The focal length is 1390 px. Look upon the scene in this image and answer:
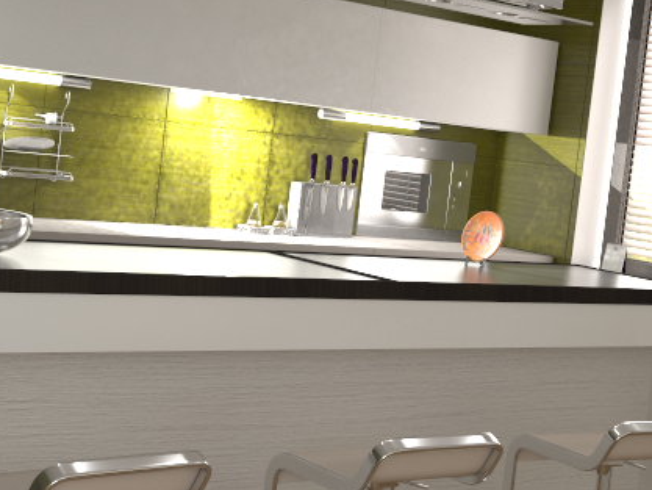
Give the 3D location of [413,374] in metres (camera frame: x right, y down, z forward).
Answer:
(0.27, 0.40, 4.32)

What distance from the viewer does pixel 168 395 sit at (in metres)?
3.79

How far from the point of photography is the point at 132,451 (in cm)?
375

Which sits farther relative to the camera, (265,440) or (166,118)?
(166,118)

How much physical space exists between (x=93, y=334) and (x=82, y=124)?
2.06 m

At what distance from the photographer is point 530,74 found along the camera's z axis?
6232 millimetres

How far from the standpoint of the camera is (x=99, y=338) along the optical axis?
3.41m

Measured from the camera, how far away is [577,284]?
4568 mm

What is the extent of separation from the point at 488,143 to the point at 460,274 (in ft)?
7.43

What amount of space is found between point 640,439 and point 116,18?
2409 mm

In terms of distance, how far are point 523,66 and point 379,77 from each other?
0.83m

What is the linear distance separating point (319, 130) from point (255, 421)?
88.1 inches

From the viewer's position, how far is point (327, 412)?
4134 millimetres

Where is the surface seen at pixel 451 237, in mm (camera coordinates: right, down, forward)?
(589, -37, 6504)

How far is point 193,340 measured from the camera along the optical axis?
357 cm

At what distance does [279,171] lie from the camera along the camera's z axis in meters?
5.88

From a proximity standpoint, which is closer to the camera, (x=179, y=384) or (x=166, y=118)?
(x=179, y=384)

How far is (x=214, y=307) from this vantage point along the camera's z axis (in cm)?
360

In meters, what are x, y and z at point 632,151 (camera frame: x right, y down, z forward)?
(1.39, -0.43, 6.22)

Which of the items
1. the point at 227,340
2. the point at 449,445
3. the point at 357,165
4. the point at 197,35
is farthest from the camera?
the point at 357,165

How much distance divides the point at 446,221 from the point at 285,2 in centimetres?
155

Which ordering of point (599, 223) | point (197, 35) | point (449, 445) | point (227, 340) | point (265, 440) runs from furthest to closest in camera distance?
point (599, 223) > point (197, 35) > point (265, 440) > point (227, 340) > point (449, 445)

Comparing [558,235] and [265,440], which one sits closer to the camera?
[265,440]
